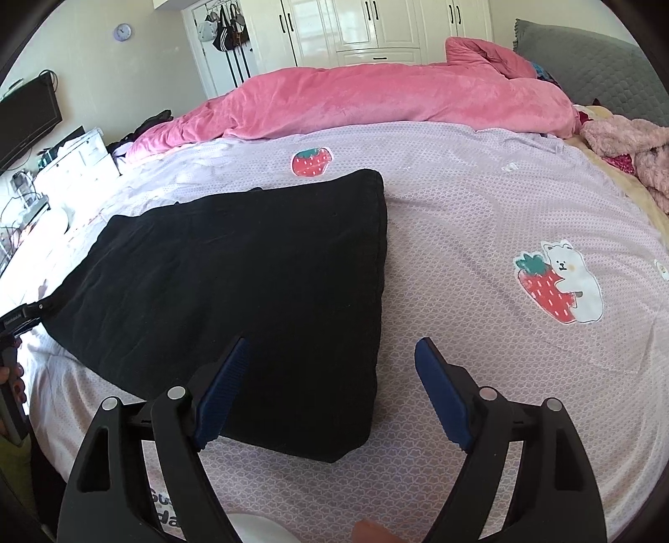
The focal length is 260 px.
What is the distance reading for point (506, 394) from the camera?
0.354 feet

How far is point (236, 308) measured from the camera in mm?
161

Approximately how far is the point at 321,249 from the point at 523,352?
0.513ft

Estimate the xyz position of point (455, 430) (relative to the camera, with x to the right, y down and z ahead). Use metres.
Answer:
(0.039, 0.049, 0.063)

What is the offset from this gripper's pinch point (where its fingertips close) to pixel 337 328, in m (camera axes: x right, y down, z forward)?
(0.002, -0.007, 0.011)

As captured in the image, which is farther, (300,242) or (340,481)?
(300,242)

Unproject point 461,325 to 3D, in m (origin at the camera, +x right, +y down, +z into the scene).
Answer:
(0.082, 0.032, 0.146)

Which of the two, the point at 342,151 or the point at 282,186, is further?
the point at 342,151

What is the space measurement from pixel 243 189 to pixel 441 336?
30.2cm

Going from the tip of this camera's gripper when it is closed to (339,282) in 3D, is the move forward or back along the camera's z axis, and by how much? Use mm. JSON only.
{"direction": "forward", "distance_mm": 32}

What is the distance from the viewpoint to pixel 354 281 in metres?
0.161

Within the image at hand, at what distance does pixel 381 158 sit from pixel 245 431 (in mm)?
320

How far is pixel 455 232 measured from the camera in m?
0.203

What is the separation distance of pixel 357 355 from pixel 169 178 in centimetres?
52.5

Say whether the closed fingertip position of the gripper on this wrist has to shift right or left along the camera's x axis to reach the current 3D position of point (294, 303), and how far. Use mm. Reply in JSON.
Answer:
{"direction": "left", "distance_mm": 25}

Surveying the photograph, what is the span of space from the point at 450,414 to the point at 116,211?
2.119 ft

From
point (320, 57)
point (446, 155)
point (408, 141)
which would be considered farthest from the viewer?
point (320, 57)

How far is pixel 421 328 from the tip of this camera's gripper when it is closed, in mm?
57

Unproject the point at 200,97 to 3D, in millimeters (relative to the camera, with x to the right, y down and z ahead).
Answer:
(-1721, -2320, 2416)

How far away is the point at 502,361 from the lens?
12.3 cm

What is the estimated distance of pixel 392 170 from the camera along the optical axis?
28.1 cm

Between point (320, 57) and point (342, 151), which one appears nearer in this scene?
point (342, 151)

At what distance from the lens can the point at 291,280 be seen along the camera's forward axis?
0.554 feet

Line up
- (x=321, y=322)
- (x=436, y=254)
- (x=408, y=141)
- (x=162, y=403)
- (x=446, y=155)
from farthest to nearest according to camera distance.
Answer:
(x=408, y=141), (x=446, y=155), (x=436, y=254), (x=321, y=322), (x=162, y=403)

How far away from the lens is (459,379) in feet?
0.255

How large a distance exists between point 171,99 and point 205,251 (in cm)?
309.4

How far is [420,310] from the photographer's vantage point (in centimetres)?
15.9
